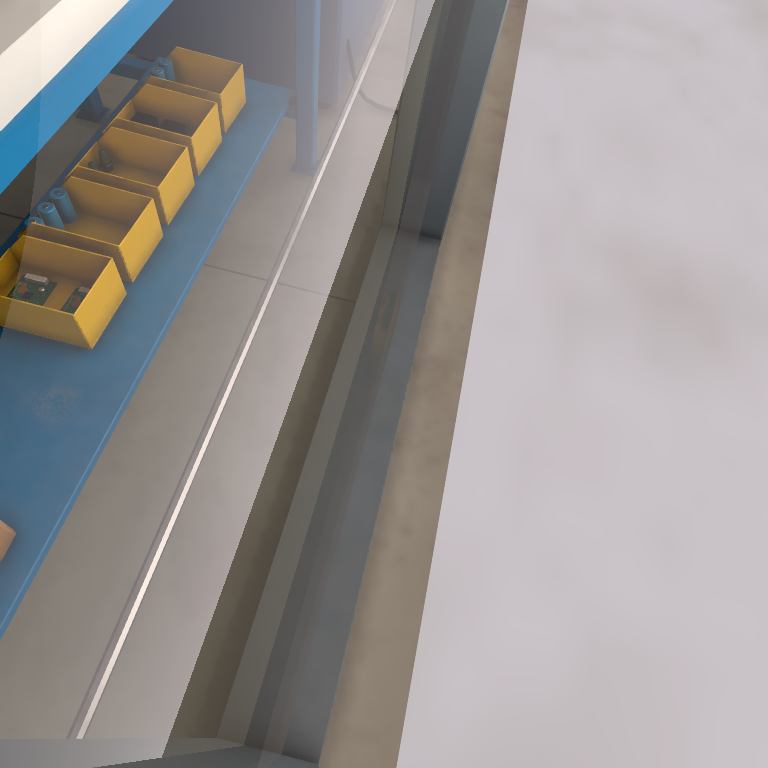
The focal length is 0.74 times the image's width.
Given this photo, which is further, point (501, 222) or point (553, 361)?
point (501, 222)

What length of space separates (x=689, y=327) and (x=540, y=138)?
1047mm

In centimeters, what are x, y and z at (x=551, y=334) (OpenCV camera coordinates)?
(55.0, -16.3, 188.1)

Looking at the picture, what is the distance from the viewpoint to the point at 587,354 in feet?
6.089

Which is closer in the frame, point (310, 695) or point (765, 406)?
point (310, 695)

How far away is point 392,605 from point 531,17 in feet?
10.203

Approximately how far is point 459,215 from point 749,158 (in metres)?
1.738

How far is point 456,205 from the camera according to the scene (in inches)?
67.14

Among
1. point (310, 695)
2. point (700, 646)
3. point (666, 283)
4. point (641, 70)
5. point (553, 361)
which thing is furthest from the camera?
point (641, 70)

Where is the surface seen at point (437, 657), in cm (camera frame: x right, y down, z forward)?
(12.4, 63.4, 132.8)

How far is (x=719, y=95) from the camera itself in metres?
2.815

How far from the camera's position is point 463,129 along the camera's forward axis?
3.900 feet

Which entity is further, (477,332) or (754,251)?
(754,251)

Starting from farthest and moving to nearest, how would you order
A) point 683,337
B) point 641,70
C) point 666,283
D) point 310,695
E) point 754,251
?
point 641,70, point 754,251, point 666,283, point 683,337, point 310,695

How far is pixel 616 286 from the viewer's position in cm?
203.5

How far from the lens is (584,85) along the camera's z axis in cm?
271.0

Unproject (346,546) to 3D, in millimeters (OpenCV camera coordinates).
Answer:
(-67, 288, 1017)

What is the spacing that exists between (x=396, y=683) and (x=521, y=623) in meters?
0.487

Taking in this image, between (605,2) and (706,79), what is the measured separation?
0.774m

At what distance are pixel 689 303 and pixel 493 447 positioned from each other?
3.240ft

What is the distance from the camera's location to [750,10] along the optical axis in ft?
11.053

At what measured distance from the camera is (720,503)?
64.18 inches

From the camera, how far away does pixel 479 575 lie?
143.9 cm
